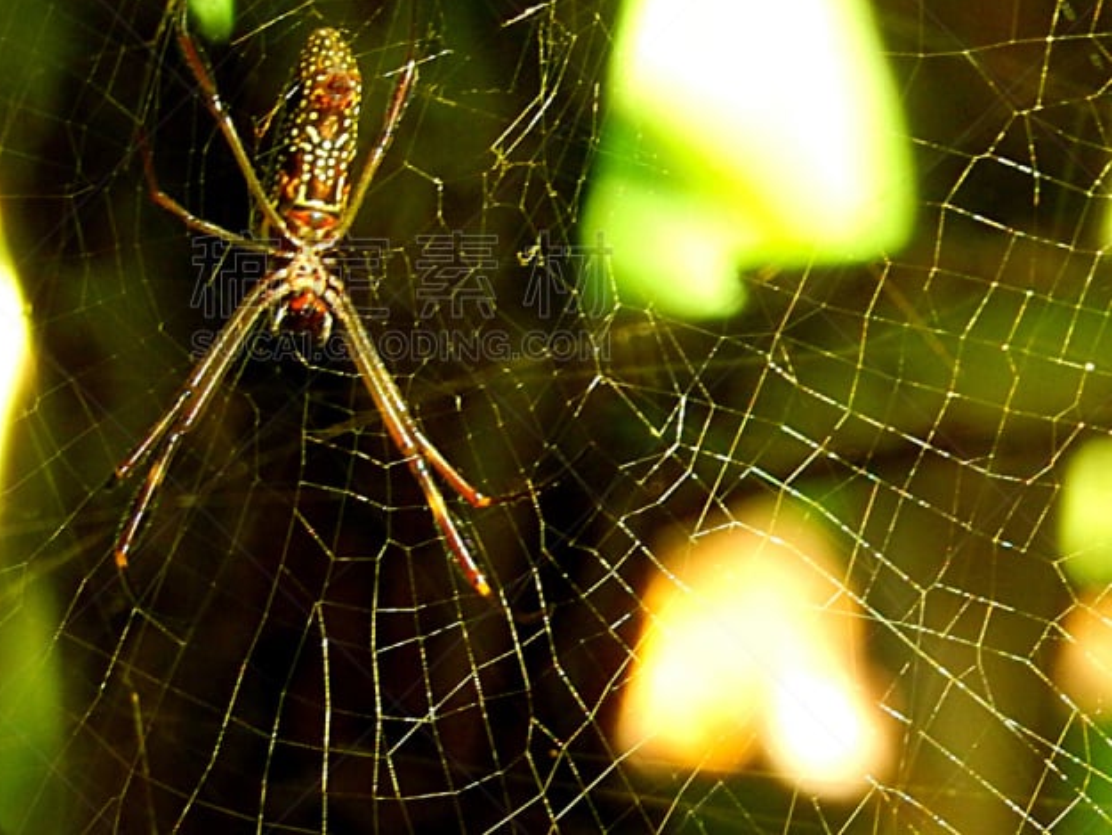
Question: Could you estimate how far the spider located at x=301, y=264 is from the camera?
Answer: 17.9 centimetres

